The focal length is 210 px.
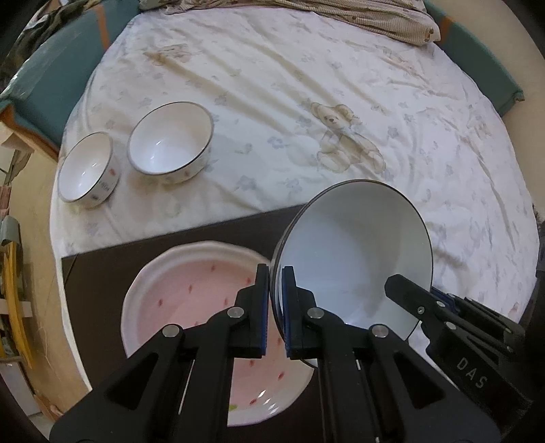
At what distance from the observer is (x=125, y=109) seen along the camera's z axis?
0.27 metres

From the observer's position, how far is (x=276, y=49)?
1.074ft

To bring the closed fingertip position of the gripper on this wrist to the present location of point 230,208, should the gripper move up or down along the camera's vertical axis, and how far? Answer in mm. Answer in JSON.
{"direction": "up", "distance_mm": 47}

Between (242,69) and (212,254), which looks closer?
(212,254)

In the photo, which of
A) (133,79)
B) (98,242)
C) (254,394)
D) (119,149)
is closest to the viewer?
(254,394)

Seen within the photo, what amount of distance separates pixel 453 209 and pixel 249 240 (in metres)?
0.33

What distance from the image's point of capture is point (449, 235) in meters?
0.23

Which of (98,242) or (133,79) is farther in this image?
(133,79)

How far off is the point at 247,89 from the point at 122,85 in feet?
0.91

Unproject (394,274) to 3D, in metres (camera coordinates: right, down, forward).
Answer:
(0.093, 0.043, 0.138)

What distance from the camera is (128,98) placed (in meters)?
0.27

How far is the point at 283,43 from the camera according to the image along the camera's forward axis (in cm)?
33.6

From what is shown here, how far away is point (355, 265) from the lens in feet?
0.48

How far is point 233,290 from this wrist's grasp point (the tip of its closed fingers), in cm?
8.8

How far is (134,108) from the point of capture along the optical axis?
27.1cm

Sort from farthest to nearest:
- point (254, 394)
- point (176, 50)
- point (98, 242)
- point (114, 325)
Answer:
point (176, 50) > point (98, 242) > point (114, 325) > point (254, 394)

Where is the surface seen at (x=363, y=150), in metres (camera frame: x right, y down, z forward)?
(0.129, -0.099, 0.274)

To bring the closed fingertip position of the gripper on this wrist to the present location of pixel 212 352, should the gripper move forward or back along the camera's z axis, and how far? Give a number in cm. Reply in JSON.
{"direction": "back", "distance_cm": 7.7}

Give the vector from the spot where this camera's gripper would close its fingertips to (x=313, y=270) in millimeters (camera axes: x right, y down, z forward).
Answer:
(27, 1, 10)

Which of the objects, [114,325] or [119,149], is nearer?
[114,325]

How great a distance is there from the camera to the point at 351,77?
31.2 centimetres

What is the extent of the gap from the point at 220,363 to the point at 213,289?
0.16 metres

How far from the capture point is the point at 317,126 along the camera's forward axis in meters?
0.29

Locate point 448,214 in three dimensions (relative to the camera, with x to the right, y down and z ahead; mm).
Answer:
(276, -7, 247)

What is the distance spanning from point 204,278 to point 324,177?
19.3 centimetres

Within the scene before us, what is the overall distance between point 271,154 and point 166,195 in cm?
14.9

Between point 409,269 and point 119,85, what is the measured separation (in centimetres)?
55.1
